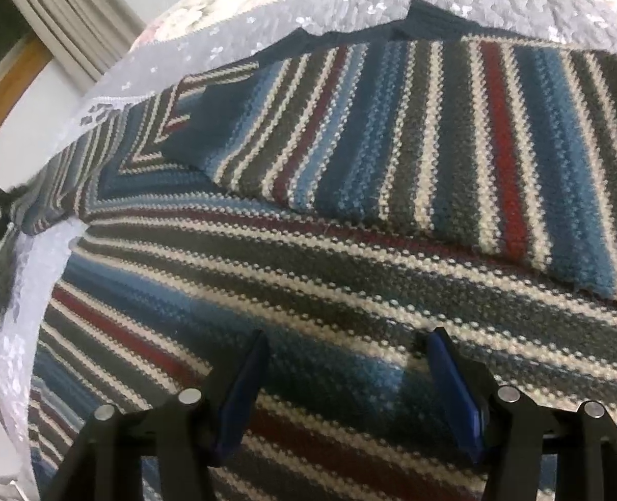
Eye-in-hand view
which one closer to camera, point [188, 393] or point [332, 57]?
point [188, 393]
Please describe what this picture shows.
The picture shows a knit garment with blue, cream, red and dark stripes, partly folded over on a pale patterned cover, with two dark gripper fingers in front of it.
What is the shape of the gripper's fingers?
The fingers are narrow and taper towards their tips.
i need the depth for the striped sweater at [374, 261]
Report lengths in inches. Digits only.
5.4
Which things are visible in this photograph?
A striped knit garment, a pale patterned cover beneath it, a light curtain-like fabric and two dark gripper fingers are visible.
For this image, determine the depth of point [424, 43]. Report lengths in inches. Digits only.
6.8
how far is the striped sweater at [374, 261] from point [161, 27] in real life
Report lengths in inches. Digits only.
26.0
